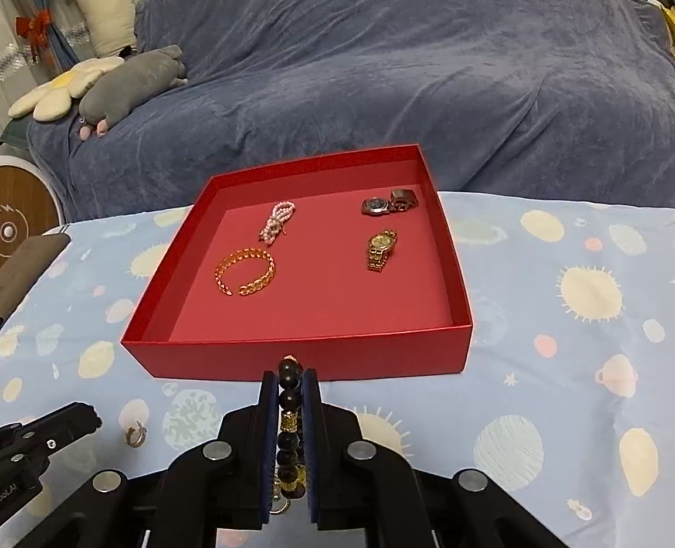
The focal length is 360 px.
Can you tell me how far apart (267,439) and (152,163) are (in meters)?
1.004

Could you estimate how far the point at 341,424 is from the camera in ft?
0.303

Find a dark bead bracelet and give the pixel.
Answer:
(292,399)

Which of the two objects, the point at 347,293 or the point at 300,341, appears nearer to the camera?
the point at 300,341

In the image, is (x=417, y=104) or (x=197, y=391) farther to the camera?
(x=417, y=104)

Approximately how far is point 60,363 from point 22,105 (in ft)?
4.128

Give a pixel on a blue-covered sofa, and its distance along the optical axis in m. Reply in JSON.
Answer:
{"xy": [406, 53], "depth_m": 0.834}

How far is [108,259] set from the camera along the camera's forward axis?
40.0 centimetres

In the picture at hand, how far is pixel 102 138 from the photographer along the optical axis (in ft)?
3.022

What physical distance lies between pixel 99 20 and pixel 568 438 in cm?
211.5

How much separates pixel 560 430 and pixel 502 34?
1076 millimetres

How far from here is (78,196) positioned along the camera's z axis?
99.2 cm

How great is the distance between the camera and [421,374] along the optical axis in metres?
0.228

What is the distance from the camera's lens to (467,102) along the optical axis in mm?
666

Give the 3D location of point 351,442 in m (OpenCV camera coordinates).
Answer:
(0.004, 0.041, 0.082)

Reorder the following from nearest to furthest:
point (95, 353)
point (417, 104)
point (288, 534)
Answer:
point (288, 534)
point (95, 353)
point (417, 104)

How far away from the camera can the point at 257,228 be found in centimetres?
38.4

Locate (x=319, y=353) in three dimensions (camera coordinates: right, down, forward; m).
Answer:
(-0.010, 0.047, 0.213)

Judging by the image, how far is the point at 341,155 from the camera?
0.374 metres
